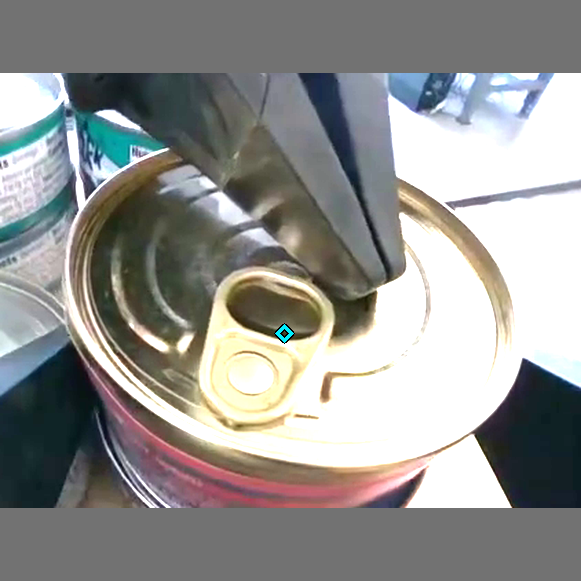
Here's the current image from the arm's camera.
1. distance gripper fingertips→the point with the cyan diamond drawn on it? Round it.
The point with the cyan diamond drawn on it is 0.03 m away.
